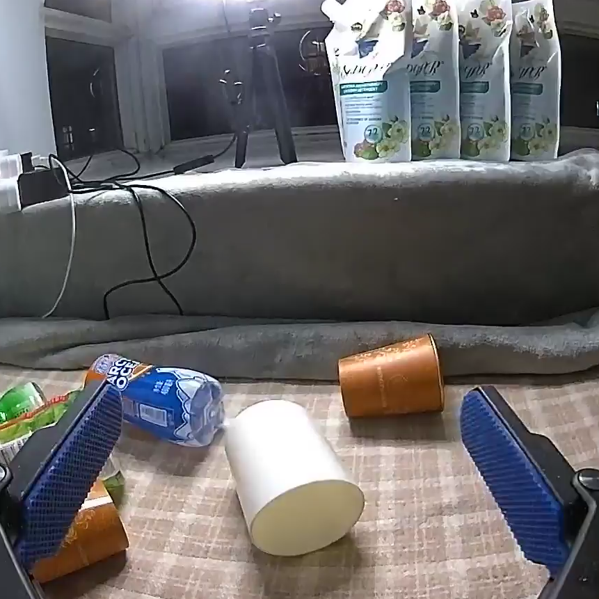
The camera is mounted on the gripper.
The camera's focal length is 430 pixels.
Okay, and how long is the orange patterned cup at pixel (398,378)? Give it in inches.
3.3in.
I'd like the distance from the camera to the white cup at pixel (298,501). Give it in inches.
8.5in.
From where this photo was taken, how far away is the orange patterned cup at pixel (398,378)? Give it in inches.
13.0in.
